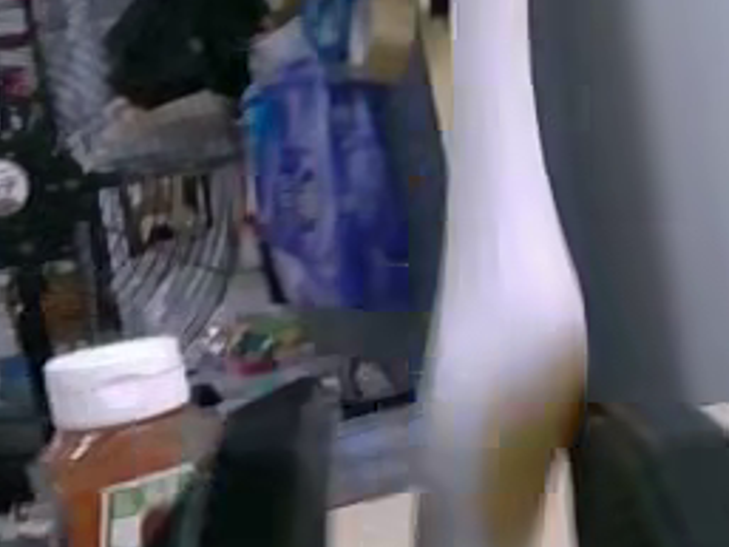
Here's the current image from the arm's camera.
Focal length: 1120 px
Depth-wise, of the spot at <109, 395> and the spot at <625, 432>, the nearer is the spot at <625, 432>.
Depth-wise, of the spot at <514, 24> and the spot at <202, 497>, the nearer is the spot at <202, 497>.
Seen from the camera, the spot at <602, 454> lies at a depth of 8cm.
